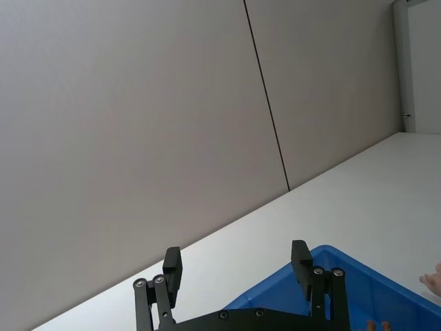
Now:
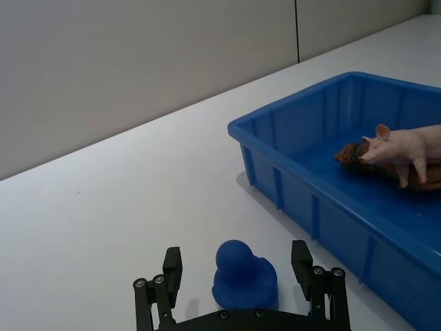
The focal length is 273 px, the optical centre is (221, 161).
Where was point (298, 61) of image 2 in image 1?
[288, 189]
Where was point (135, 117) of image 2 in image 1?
[134, 265]
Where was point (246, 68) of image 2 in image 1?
[239, 204]
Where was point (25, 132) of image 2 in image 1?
[29, 296]
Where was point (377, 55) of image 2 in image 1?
[361, 184]
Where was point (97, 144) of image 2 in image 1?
[96, 299]
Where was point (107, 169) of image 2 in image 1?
out of view
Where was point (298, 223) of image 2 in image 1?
out of view
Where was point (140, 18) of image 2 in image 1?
[139, 181]
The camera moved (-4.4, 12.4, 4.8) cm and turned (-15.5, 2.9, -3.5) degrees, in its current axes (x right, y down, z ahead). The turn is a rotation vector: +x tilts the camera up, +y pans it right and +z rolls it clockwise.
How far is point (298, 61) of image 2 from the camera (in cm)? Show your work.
Match in image 1: (288, 189)
Lens distortion: small
Without the rotation = (288, 189) rotated by (15.5, -2.9, 3.5) degrees = (274, 118)
Disparity in y = 118 - 61 = 57 px
Pixels from centre = 118 - 161 = -43 px
Depth = (focal length * move down - pixels from centre * move ahead) / disparity = (273 * 12.4 - (-43) * 4.8) / 57 = (3385.2 - (-206.4)) / 57 = 3591.6 / 57 = 63.0 cm
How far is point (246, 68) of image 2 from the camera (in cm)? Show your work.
Match in image 1: (239, 204)
Lens distortion: small
Without the rotation = (239, 204) rotated by (15.5, -2.9, 3.5) degrees = (225, 130)
Disparity in y = 130 - 68 = 62 px
Pixels from centre = 130 - 161 = -31 px
Depth = (focal length * move down - pixels from centre * move ahead) / disparity = (273 * 12.4 - (-31) * 4.8) / 62 = (3385.2 - (-148.8)) / 62 = 3534 / 62 = 57.0 cm
